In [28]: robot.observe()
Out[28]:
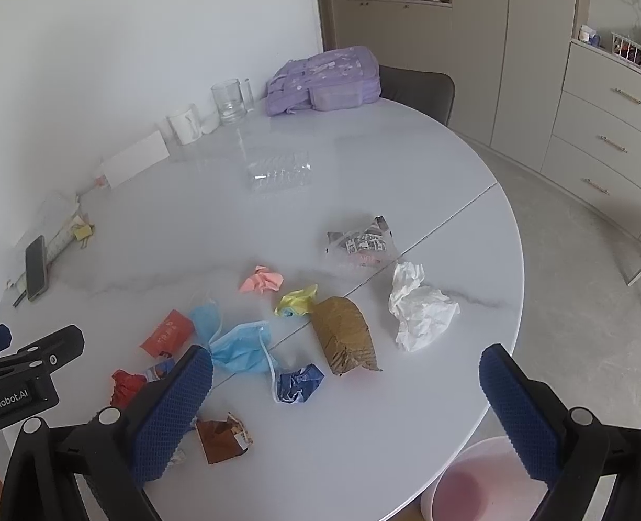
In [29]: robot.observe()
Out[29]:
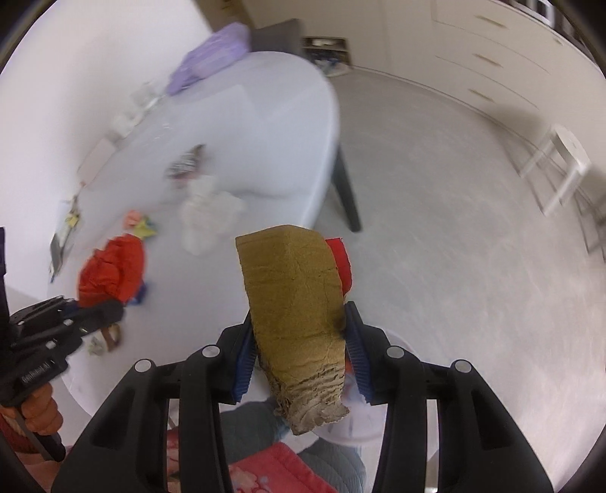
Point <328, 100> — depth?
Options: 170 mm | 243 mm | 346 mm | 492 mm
346 mm
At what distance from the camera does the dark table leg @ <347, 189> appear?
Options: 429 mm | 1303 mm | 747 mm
747 mm
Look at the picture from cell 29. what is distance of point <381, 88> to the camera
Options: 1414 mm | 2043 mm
1414 mm
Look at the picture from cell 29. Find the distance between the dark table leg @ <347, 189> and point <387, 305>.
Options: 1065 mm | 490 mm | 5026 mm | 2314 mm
490 mm
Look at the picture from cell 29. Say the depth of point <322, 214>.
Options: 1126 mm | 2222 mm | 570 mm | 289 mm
1126 mm
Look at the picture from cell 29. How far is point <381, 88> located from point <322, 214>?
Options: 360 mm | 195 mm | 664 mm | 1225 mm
1225 mm
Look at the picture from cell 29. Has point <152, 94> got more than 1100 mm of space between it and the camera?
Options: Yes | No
No
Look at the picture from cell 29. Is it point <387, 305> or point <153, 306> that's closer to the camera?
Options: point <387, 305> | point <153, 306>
point <153, 306>
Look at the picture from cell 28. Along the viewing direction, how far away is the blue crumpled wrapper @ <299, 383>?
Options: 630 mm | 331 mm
331 mm
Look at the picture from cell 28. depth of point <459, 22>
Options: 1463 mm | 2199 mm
1463 mm
